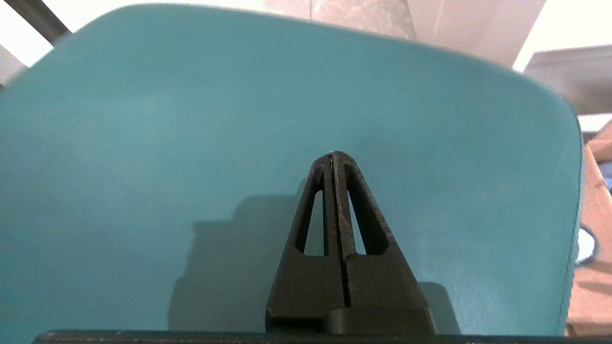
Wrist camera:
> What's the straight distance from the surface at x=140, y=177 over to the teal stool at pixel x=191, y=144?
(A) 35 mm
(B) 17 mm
(A)
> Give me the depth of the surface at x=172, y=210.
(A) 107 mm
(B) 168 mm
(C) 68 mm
(B)
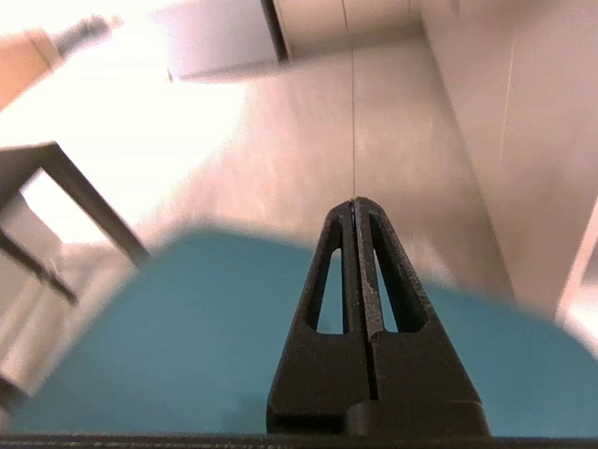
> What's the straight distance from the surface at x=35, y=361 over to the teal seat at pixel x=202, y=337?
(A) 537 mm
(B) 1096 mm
(B)
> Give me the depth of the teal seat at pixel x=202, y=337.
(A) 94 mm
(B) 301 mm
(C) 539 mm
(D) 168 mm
(B)
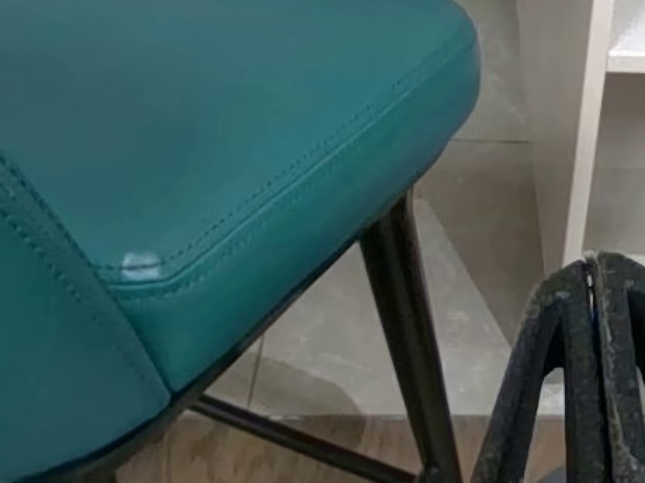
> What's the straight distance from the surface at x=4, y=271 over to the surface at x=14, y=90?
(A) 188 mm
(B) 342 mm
(A)
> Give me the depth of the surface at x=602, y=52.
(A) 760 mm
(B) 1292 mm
(A)
